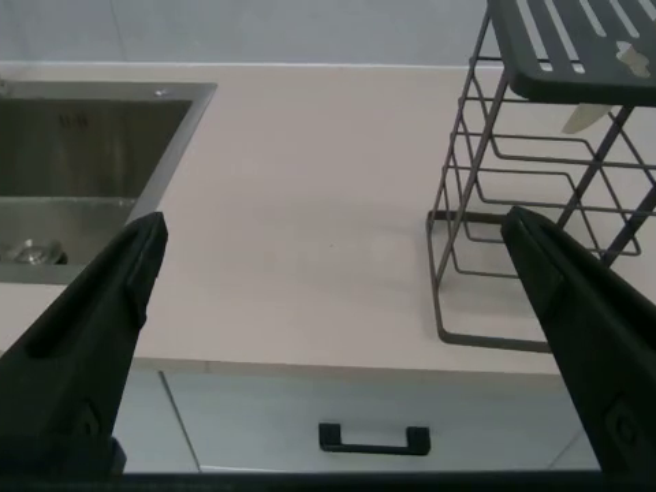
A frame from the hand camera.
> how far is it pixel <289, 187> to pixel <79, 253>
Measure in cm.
About 35.3cm.
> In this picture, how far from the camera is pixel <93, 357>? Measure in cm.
About 8.1cm from the camera.
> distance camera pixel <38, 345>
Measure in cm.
Looks like 8.0cm.
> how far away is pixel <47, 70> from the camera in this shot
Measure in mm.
Close to 711mm.
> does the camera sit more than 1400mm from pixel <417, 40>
nope
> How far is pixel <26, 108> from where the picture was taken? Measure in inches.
About 25.0in.
